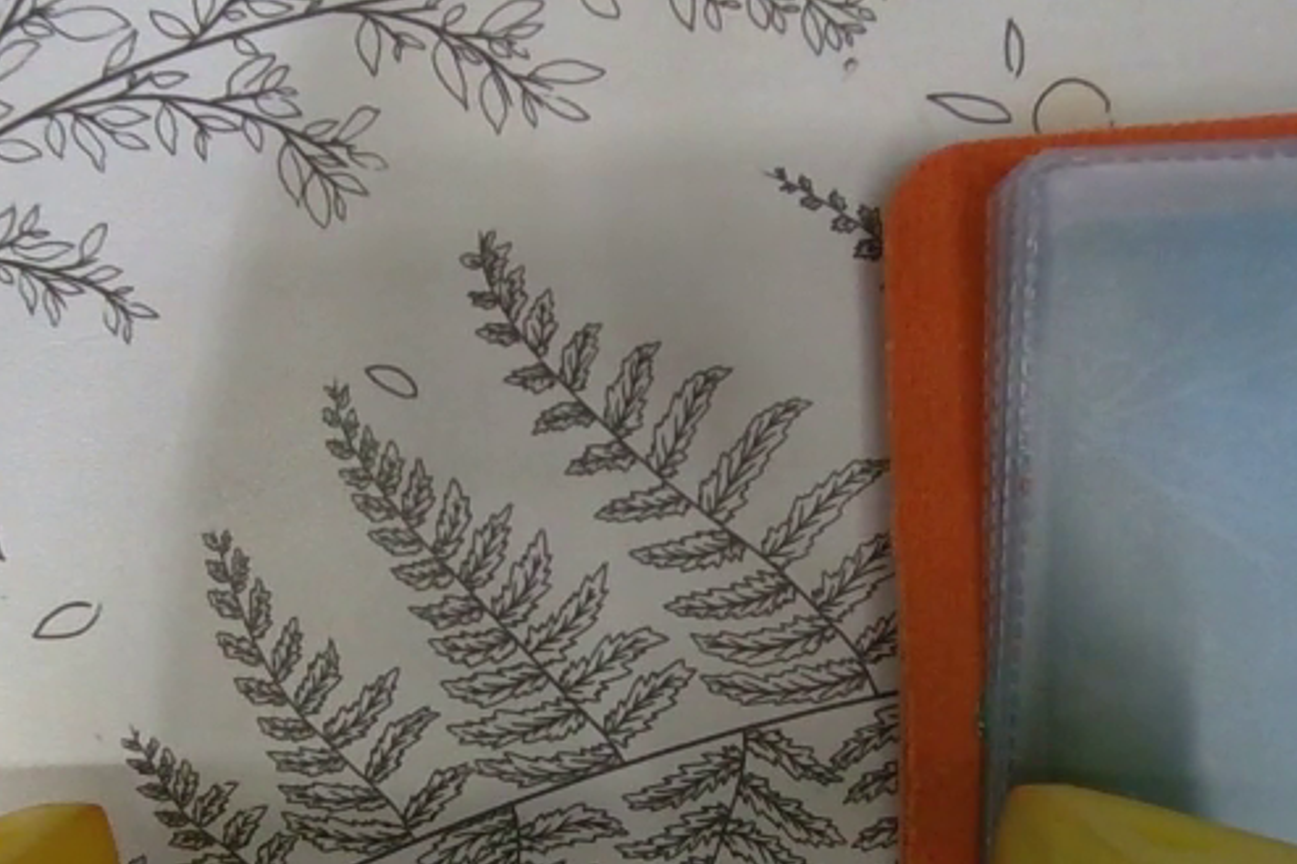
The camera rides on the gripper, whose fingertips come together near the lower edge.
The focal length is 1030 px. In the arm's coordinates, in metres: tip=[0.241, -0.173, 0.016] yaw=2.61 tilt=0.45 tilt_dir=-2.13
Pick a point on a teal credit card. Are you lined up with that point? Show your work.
Teal credit card: pixel (1177, 319)
Spot straight below the gripper: (555, 830)
Error right in the picture ≈ 0.054 m
Error up in the picture ≈ 0.046 m
Picture right, in the arm's axes = (cos(yaw), sin(yaw)) = (cos(2.61), sin(2.61)) = (-0.862, 0.507)
Picture up, in the arm's axes = (-sin(yaw), cos(yaw)) = (-0.507, -0.862)
Move = error right · picture right + error up · picture up = 0.054 · (-0.862, 0.507) + 0.046 · (-0.507, -0.862) = (-0.070, -0.012) m
Target = tip + move = (0.241, -0.173) + (-0.070, -0.012) = (0.171, -0.185) m
Length of the move = √((-0.070)² + (-0.012)²) = 0.071 m
Lined up (within 0.02 m)? 0.071 ≥ 0.02, so no
